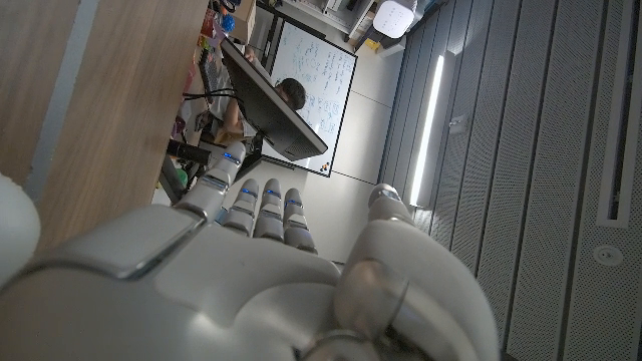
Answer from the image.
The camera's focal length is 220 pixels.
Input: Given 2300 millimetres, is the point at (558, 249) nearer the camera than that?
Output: Yes.
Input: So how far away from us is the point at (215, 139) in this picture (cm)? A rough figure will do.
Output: 170 centimetres.
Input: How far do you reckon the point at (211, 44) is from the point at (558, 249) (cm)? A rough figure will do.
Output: 168 centimetres.
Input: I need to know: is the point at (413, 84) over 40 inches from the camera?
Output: Yes.
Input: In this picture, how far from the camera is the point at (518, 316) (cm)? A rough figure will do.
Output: 110 centimetres.
